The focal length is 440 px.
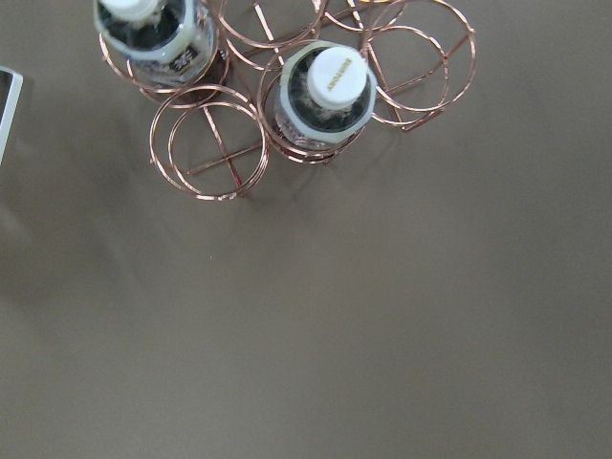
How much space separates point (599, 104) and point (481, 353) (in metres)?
0.298

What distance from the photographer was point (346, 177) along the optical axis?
472mm

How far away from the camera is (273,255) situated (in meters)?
0.473

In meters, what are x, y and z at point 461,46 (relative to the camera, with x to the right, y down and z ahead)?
(0.164, -0.197, 0.472)

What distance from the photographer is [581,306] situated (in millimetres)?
487

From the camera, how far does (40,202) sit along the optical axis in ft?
1.510

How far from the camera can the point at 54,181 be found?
46.0 cm

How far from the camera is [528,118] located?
0.477 m

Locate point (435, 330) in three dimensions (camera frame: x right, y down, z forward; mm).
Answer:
(140, 107, 482)

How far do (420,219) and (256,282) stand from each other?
187 millimetres

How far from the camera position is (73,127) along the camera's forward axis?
1.500ft

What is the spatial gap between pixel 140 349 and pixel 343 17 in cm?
41.0

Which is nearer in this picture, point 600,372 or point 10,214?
point 10,214

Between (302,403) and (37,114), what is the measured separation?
409mm

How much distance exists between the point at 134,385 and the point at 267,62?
1.211 feet

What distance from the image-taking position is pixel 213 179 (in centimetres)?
46.7

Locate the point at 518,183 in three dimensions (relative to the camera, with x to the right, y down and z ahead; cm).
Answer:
(22.9, -5.3, 47.9)

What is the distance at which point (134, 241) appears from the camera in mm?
466

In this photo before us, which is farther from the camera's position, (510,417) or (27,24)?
(510,417)

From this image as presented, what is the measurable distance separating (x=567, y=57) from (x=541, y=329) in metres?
0.295
